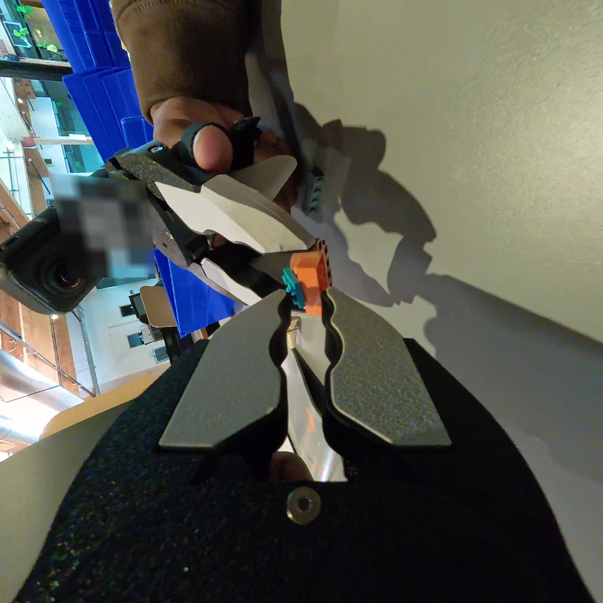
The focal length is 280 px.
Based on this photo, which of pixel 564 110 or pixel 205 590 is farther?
pixel 564 110

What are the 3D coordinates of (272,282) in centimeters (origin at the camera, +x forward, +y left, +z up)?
(17.7, 1.7, 1.2)

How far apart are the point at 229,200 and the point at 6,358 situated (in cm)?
460.3

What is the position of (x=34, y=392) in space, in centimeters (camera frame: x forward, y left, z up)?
(380.6, 356.7, -123.1)

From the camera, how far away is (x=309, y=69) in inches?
7.56

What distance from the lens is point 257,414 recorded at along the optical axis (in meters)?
0.069

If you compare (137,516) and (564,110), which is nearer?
(137,516)

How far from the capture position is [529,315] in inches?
4.39

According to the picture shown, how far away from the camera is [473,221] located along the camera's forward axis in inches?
4.83

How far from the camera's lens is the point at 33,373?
12.115ft

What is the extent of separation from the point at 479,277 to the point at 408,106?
0.087 metres

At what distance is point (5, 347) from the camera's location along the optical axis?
4249mm

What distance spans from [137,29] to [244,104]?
0.076 m

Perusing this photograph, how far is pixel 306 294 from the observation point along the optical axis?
0.455 feet

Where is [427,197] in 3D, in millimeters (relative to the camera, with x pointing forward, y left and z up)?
(139, -62, 50)

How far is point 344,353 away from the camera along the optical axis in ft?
0.285

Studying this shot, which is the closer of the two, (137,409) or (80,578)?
(80,578)

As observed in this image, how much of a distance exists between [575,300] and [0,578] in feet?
2.566

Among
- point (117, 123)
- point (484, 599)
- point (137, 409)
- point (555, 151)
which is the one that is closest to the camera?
point (484, 599)

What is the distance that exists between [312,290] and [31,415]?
5127 millimetres

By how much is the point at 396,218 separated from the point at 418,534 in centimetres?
14.5

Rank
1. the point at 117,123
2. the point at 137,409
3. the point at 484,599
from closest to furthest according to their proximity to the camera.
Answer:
1. the point at 484,599
2. the point at 137,409
3. the point at 117,123

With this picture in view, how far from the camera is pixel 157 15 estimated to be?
0.191 meters
